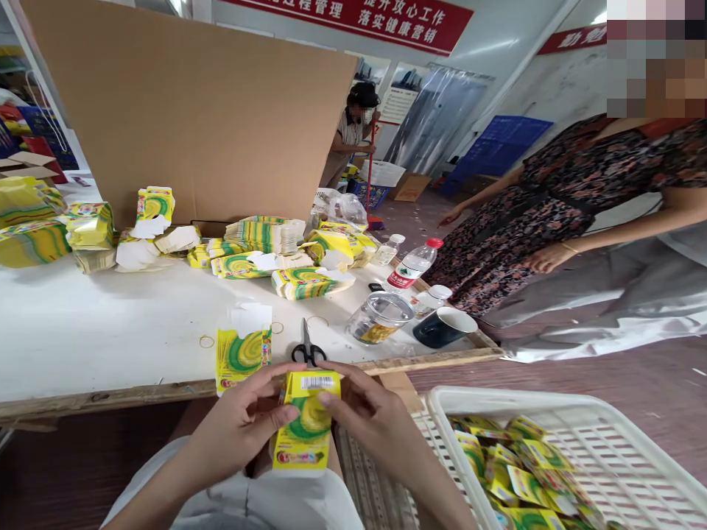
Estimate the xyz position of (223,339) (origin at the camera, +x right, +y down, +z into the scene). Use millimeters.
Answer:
(-203, 158, 323)

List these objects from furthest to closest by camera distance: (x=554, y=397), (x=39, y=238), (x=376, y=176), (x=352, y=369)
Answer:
(x=376, y=176)
(x=554, y=397)
(x=39, y=238)
(x=352, y=369)

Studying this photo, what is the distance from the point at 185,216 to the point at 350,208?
63.7 cm

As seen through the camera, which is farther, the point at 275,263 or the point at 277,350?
the point at 275,263

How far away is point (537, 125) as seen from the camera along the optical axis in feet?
13.937

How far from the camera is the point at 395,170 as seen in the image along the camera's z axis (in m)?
3.225

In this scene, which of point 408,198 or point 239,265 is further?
point 408,198

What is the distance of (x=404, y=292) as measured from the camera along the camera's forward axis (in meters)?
0.726

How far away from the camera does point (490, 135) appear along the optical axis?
4570 mm

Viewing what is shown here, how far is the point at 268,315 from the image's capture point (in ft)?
1.291

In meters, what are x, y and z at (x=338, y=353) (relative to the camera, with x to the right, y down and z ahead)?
(-0.036, 0.238, 0.482)

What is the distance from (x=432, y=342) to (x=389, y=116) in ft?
17.072

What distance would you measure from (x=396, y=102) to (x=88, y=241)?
5310 millimetres

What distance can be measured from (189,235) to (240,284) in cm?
22.2

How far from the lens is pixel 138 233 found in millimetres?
409

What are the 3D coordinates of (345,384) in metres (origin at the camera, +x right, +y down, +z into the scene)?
(-0.012, 0.183, 0.278)

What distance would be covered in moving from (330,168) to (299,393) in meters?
2.221

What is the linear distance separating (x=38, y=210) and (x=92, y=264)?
26.2 centimetres

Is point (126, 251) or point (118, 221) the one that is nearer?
point (126, 251)

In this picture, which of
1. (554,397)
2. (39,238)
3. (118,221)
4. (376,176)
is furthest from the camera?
(376,176)

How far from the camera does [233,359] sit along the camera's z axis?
30.8cm

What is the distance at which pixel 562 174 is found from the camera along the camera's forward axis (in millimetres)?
939

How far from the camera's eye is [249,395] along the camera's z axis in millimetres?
203
